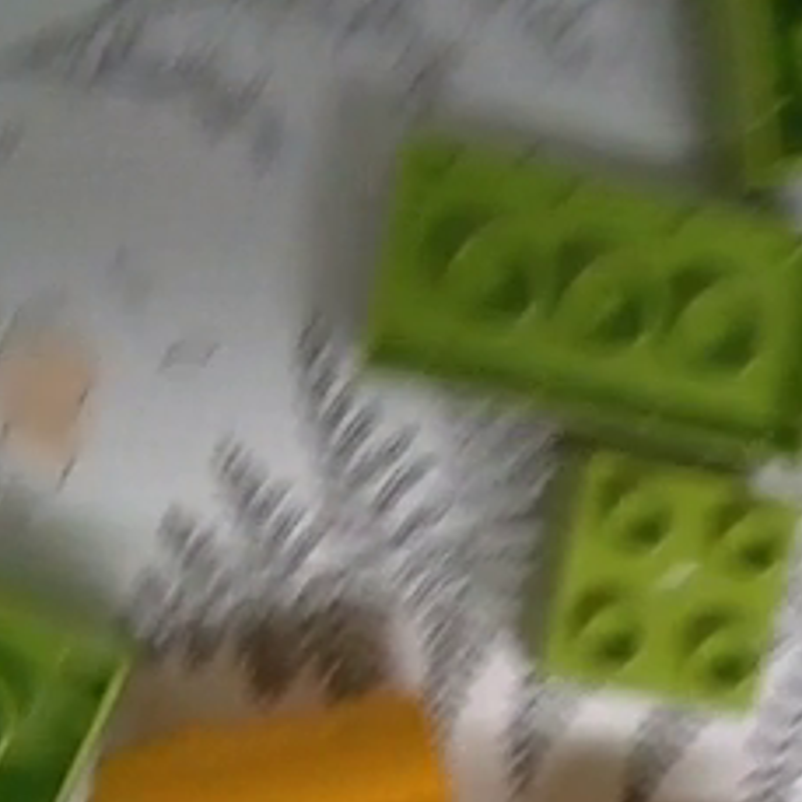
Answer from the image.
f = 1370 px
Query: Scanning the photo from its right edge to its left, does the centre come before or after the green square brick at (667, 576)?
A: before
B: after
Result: B: after
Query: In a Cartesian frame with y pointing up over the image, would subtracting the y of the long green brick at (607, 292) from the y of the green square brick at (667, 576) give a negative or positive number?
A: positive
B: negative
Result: B: negative
